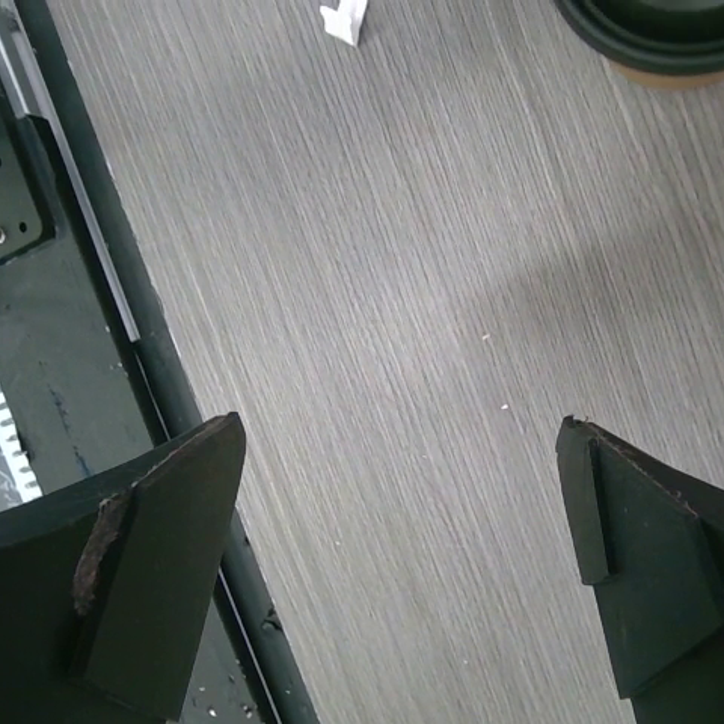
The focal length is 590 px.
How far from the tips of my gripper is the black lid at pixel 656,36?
0.121 m
